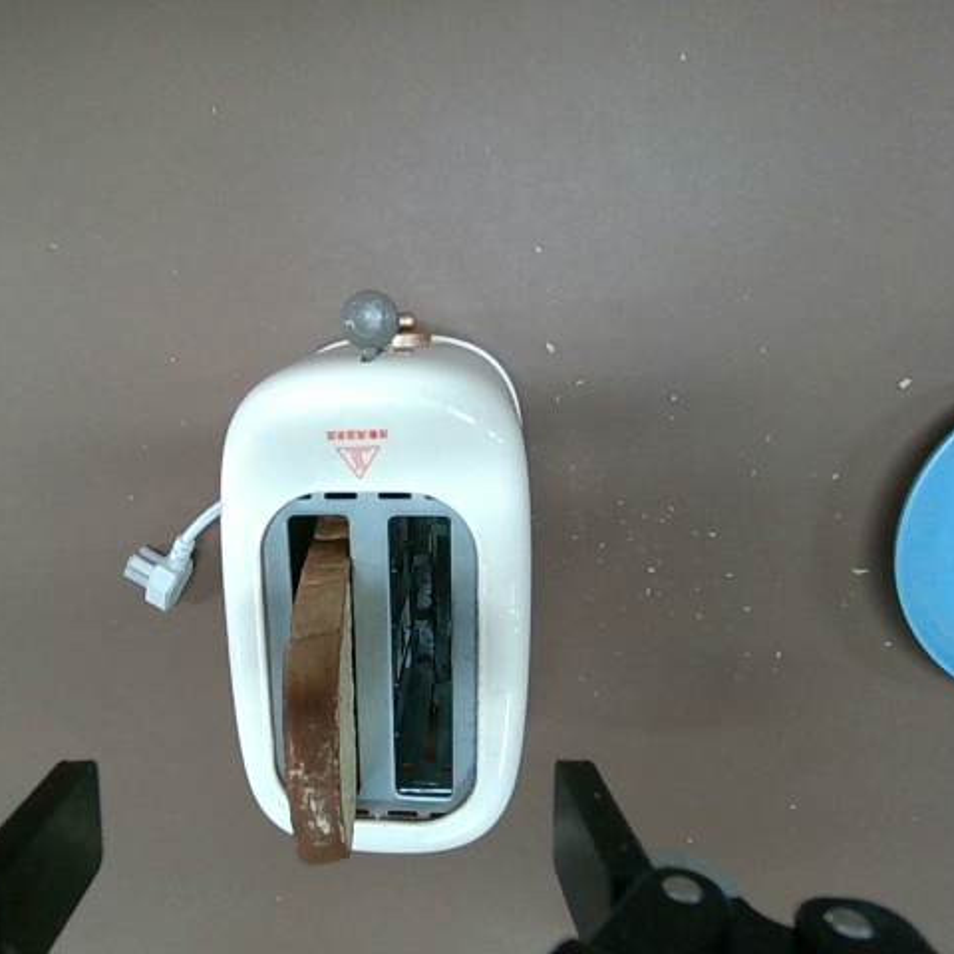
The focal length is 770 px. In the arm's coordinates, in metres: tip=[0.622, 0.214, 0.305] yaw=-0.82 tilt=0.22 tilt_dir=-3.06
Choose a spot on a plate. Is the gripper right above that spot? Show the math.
Plate: at (953, 531)
Where the gripper would land: (405, 535)
Error right in the image ≈ 0.296 m
Error up in the image ≈ -0.039 m
Image right, in the arm's axes = (cos(yaw), sin(yaw)) = (cos(-0.82), sin(-0.82)) = (0.682, -0.731)
Image up, in the arm's axes = (-sin(yaw), cos(yaw)) = (0.731, 0.682)
Move = error right × image right + error up × image up = 0.296 × (0.682, -0.731) + (-0.039) × (0.731, 0.682) = (0.173, -0.243) m
Goal = tip + move = (0.622, 0.214) + (0.173, -0.243) = (0.795, -0.029) m
Distance to move = √(0.173² + (-0.243)²) = 0.298 m
Lined up (within 0.02 m)? 0.298 ≥ 0.02, so no
